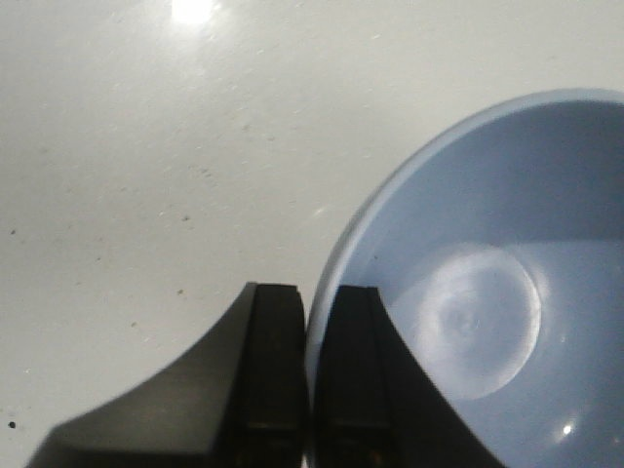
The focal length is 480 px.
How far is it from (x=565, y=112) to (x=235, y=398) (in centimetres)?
10.9

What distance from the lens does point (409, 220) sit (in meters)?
0.141

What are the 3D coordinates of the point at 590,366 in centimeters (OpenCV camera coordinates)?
(9.2, 5.1, 15.9)

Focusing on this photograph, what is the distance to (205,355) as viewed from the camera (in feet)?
0.276

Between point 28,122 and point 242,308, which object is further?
point 28,122

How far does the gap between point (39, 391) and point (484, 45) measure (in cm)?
26.9

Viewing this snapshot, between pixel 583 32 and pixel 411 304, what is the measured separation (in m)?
0.193

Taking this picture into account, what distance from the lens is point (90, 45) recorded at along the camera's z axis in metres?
0.225

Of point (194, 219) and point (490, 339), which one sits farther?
point (194, 219)

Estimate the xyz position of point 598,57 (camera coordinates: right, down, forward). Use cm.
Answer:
(15.0, -8.2, 25.3)

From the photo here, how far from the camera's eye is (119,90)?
0.226 m

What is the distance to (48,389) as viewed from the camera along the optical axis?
0.707ft

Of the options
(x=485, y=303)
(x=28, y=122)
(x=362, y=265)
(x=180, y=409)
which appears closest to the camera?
(x=180, y=409)

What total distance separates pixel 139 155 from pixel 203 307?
0.077m

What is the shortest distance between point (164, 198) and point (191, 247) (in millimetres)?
26

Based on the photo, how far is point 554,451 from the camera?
154 mm

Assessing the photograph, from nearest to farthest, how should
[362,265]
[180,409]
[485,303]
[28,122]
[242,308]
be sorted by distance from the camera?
[180,409] < [242,308] < [362,265] < [485,303] < [28,122]

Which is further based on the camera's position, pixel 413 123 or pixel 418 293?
pixel 413 123

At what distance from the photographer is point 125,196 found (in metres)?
0.223

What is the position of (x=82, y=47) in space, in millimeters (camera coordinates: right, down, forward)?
(-108, -77, 225)

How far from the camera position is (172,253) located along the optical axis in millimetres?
224

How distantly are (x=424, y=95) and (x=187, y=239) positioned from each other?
13.7 cm

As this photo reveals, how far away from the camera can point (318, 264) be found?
22.9 cm
